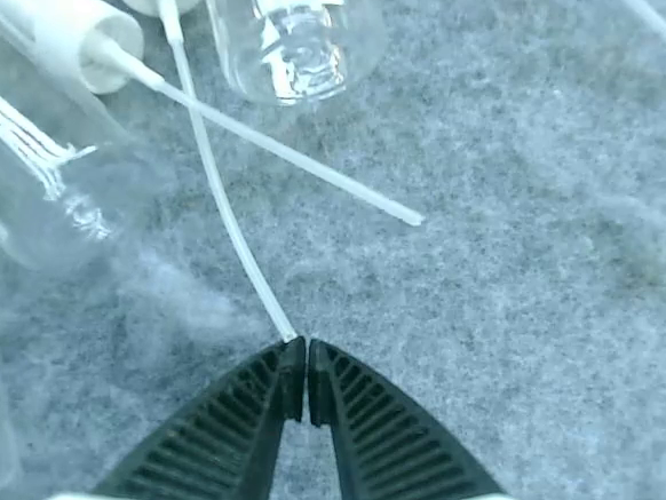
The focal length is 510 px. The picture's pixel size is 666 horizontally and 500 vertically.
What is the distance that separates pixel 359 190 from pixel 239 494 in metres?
0.088

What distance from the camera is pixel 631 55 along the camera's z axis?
14.9cm

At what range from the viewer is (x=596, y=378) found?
13.6cm

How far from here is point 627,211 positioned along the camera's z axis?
14.2 cm

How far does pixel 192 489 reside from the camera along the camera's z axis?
0.080 meters

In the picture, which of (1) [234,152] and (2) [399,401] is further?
(1) [234,152]

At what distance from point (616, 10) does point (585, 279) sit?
0.081 meters

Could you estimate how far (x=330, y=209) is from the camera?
5.71 inches

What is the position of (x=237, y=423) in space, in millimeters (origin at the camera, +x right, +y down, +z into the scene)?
(-18, 32, 96)

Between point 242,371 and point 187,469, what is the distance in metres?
0.030

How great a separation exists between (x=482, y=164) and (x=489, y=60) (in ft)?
0.103

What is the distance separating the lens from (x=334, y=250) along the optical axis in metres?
0.143

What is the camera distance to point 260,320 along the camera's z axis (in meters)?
0.141

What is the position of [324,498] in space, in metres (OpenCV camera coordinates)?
(-0.002, 0.065, 0.134)

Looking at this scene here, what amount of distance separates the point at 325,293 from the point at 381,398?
4.3cm

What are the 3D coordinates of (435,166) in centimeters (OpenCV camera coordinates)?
(2.9, -2.4, 14.6)

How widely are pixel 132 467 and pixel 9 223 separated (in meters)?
0.095

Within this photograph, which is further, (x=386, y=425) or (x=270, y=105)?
(x=270, y=105)

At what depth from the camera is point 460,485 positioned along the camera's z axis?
0.266ft

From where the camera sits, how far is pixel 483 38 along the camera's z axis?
15.1cm
